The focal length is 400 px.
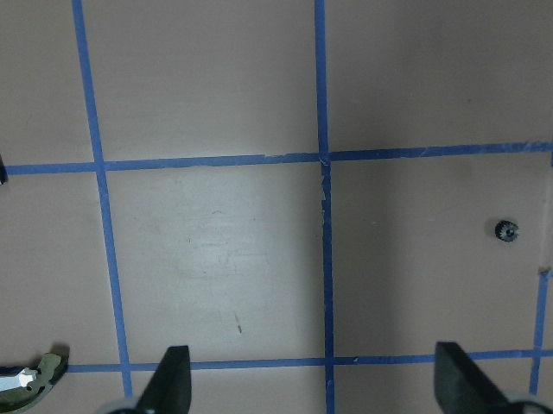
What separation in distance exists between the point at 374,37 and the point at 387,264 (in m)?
0.239

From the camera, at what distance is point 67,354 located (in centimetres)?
47.4

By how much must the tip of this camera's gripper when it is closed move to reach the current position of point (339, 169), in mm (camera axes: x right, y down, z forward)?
(52, -99, 265)

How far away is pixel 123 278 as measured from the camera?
1.488ft

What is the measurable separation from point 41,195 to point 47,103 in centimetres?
9.9

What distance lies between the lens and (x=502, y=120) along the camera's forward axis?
41.2 centimetres

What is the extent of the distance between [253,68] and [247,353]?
319 mm

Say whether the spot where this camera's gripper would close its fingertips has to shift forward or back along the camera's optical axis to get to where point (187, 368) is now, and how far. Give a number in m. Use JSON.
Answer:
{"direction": "back", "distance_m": 0.019}

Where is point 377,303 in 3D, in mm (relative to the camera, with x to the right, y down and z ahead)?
(111, 107, 454)

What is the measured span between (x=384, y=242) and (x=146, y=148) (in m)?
0.276

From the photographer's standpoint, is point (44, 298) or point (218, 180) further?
point (44, 298)

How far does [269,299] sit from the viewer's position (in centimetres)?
45.6

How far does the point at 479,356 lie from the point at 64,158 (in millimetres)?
516

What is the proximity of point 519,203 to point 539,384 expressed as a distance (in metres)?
0.223

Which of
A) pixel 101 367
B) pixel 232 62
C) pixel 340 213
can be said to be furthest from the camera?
pixel 101 367

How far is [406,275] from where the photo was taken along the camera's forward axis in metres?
0.447

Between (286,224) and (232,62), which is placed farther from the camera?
(286,224)

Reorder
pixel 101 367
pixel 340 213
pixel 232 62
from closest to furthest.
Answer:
pixel 232 62, pixel 340 213, pixel 101 367

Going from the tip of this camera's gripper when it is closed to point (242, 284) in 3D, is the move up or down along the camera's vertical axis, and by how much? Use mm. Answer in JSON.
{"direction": "down", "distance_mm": 28}

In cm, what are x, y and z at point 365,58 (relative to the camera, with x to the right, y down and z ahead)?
(8.7, -15.2, 40.3)

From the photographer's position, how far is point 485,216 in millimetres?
432

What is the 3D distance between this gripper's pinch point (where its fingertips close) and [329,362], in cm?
33.7

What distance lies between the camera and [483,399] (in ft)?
0.361

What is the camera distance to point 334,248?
44.3 centimetres

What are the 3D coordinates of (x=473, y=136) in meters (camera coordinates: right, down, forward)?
(0.202, -0.075, 0.416)

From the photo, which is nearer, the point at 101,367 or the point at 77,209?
the point at 77,209

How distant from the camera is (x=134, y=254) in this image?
44.8 centimetres
